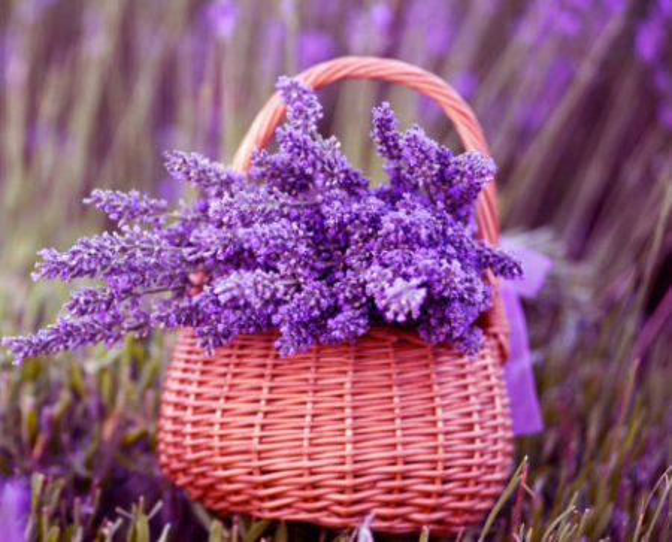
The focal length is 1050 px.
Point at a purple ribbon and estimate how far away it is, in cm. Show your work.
Pixel: (520, 339)
Endpoints: (521, 435), (523, 247)
Size in the image = sqrt((523 - 521)^2 + (435 - 247)^2) = 188 px
Real size: about 12.0 cm
Depth = focal length * real size / size in the image = 1050 * 12.0 / 188 = 67.0 cm
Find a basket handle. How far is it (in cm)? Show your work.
Pixel: (421, 87)
Endpoints: (308, 69), (496, 218)
Size in the image = sqrt((496 - 308)^2 + (218 - 69)^2) = 240 px
Real size: about 13.8 cm
Depth = focal length * real size / size in the image = 1050 * 13.8 / 240 = 60.4 cm
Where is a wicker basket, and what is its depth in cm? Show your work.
Pixel: (347, 397)
Endpoints: (302, 518), (459, 97)
Size in the image = sqrt((459 - 302)^2 + (518 - 97)^2) = 449 px
Real size: about 24.1 cm
Depth = focal length * real size / size in the image = 1050 * 24.1 / 449 = 56.4 cm
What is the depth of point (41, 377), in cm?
73.3
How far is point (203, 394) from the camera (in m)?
0.580
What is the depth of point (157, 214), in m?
0.589
